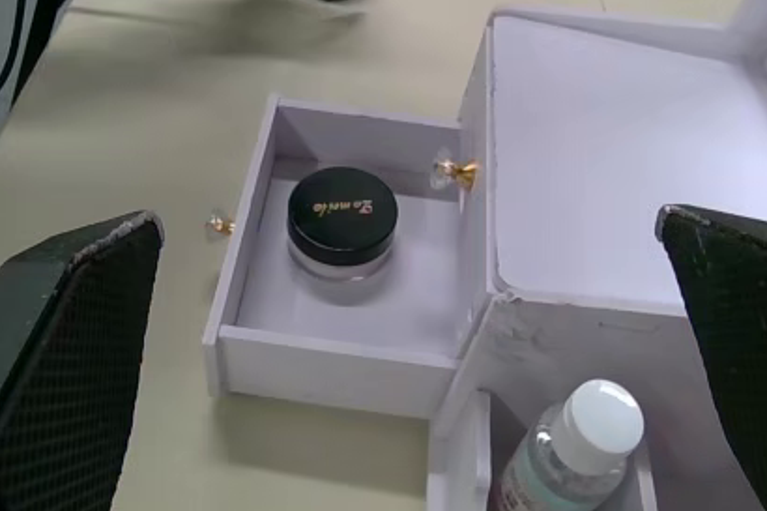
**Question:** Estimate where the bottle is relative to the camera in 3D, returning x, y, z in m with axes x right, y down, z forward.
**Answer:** 0.064, 0.090, 0.220

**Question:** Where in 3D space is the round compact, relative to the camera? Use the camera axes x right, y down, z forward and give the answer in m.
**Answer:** -0.005, 0.024, 0.339

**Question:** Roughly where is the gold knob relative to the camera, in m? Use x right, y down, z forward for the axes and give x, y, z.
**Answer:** 0.038, 0.001, 0.298

